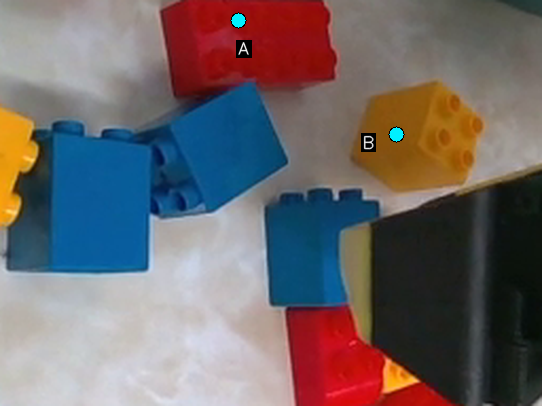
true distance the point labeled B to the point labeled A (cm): 8.4
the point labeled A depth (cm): 29.7
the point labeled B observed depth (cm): 33.9
